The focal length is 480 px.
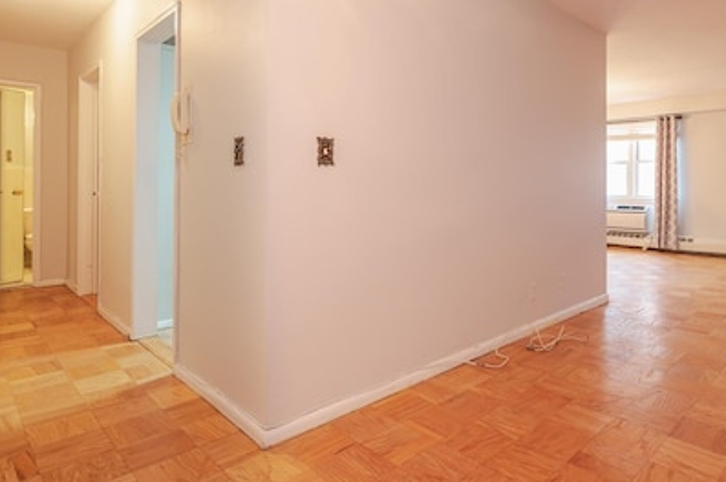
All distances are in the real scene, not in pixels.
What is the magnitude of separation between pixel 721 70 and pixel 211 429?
6.18m

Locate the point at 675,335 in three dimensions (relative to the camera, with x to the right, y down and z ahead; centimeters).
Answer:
(219, 66, 314)

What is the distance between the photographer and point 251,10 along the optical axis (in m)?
2.07

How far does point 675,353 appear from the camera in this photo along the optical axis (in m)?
2.81

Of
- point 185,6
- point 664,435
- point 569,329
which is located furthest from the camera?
point 569,329

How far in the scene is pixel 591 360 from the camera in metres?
2.78

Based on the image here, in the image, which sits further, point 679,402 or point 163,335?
point 163,335

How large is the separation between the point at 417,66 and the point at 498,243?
1246 mm

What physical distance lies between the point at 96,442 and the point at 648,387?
8.30 feet

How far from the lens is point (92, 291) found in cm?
502

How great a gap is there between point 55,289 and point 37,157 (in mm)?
1297

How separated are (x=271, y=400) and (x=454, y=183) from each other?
1.43m

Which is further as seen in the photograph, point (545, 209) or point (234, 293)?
point (545, 209)

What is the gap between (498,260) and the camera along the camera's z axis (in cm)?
304

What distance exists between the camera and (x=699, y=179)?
655 cm

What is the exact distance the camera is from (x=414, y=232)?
2.55 meters

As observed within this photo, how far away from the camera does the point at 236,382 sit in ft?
7.79

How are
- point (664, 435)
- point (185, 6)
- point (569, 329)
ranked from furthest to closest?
point (569, 329) > point (185, 6) > point (664, 435)

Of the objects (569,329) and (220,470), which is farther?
(569,329)

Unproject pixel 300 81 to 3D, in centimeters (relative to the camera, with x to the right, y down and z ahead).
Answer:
(-25, -69, 206)

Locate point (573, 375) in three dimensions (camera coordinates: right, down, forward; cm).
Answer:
(117, 73, 260)

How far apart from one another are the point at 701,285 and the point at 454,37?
13.1ft

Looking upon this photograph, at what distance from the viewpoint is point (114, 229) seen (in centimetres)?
394
